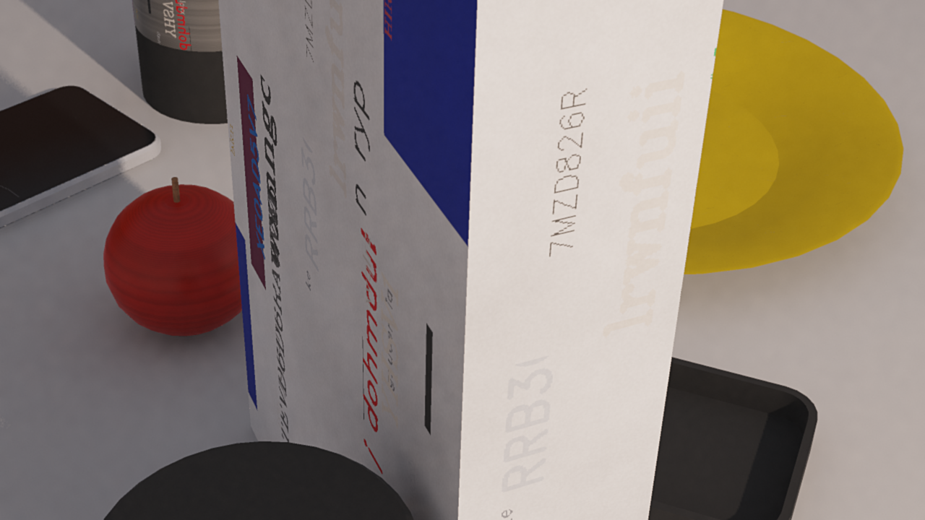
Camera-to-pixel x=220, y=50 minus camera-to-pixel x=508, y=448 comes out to 36.7cm.
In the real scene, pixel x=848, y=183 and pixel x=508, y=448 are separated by 38.1cm, point to point.
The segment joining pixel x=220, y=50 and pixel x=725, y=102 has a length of 25.3cm.
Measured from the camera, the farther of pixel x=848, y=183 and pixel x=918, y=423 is pixel x=848, y=183.
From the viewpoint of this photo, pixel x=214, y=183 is 68.3cm away.
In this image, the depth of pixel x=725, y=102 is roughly 74.8cm.
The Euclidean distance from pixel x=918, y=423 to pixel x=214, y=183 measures 32.7cm.
